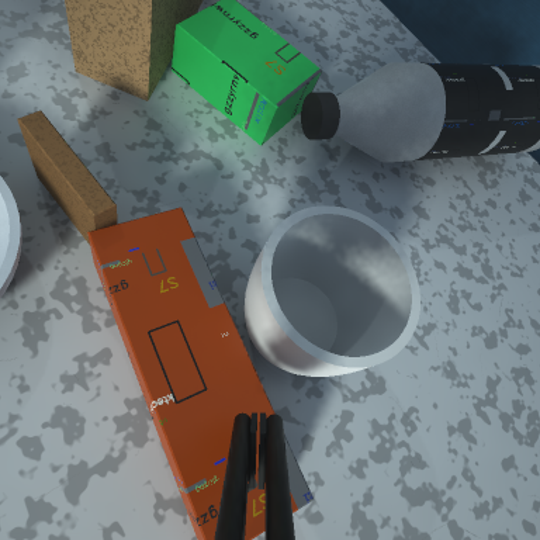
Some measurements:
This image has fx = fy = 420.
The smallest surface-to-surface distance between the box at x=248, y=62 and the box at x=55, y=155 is 12 centimetres.
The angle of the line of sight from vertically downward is 29 degrees.
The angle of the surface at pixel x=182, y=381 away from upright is 90 degrees.
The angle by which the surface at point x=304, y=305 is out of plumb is 90 degrees.
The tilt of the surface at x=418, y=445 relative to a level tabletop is 0 degrees.
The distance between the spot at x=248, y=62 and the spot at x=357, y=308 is 18 centimetres.
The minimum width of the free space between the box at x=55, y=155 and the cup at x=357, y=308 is 7 centimetres.
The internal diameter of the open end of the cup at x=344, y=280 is 7 centimetres.
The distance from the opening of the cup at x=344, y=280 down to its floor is 6 centimetres.
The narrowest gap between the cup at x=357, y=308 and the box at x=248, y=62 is 9 centimetres.
